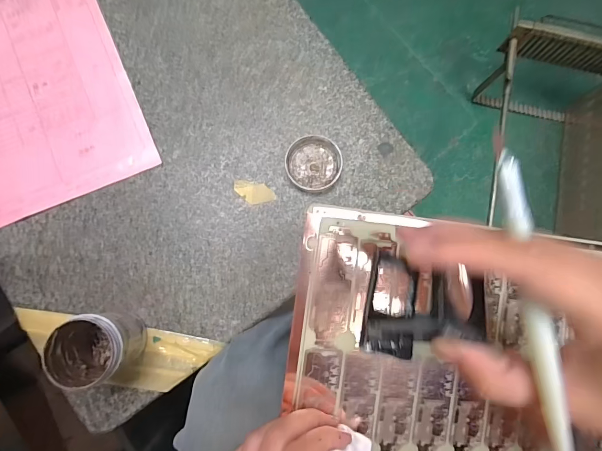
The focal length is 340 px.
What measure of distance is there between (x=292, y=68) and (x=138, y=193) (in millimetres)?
209

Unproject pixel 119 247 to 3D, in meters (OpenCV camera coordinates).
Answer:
(-0.180, 0.022, 0.344)

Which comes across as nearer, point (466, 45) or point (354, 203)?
point (354, 203)

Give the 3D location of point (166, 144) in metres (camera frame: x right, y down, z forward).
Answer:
(-0.140, -0.084, 0.359)

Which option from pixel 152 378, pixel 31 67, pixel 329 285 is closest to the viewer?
pixel 329 285

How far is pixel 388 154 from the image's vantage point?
35.7 cm

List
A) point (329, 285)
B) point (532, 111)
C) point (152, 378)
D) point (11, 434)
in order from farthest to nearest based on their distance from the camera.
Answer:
point (532, 111)
point (152, 378)
point (11, 434)
point (329, 285)

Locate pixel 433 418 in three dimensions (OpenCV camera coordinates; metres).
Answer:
(0.102, 0.147, 0.256)

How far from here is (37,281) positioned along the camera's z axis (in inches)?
13.35

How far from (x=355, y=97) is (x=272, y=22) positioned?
0.411 ft

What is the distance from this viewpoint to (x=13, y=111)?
0.362 metres

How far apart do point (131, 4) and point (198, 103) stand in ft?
0.453

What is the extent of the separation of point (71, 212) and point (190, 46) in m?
0.212

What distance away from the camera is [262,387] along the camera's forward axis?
10.54 inches

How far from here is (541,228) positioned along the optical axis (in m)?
0.849

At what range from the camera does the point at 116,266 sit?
1.118 feet

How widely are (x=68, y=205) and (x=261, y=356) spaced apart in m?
0.246

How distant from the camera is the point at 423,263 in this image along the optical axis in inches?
5.74

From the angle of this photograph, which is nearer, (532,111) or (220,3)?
(220,3)

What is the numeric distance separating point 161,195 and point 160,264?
7.1 centimetres

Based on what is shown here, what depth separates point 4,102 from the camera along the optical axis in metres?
0.362

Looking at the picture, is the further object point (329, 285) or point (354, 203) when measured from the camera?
point (354, 203)

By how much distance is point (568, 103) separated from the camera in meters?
0.842
